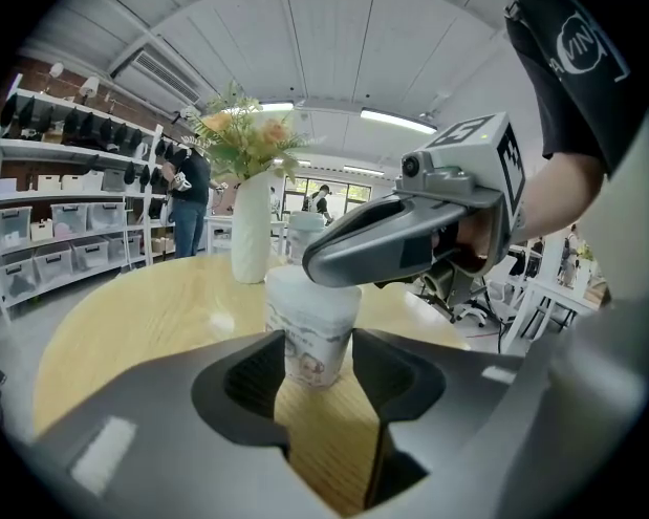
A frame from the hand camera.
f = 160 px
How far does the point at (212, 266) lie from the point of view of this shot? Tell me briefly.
It's about 32 cm away.
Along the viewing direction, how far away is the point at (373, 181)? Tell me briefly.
Maybe 501 cm.
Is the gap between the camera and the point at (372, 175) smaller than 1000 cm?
yes
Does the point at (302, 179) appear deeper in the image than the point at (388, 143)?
yes
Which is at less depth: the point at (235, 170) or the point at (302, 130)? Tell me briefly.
That would be the point at (235, 170).
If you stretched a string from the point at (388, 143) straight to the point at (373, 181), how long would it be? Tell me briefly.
Looks like 197 cm.
